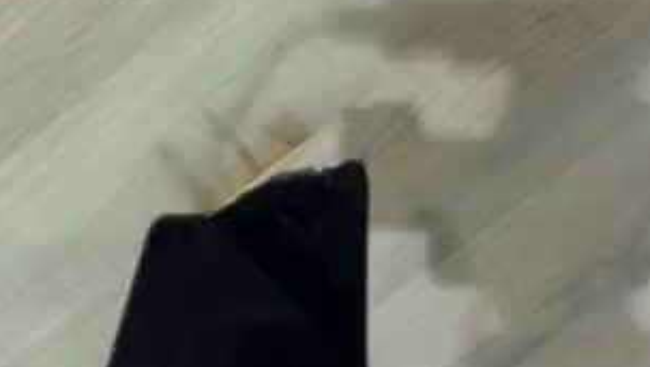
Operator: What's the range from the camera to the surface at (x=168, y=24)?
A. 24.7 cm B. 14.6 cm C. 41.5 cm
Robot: C
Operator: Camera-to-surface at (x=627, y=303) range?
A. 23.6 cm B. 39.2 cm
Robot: B
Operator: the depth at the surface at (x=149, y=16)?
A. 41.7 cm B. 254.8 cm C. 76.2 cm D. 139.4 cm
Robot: A
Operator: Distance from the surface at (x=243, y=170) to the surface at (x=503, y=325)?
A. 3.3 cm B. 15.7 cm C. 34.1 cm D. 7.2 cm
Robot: B
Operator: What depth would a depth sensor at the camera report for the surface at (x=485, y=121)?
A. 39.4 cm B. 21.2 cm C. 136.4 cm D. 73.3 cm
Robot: A
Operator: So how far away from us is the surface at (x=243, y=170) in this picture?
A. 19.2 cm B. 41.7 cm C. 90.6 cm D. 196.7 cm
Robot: B
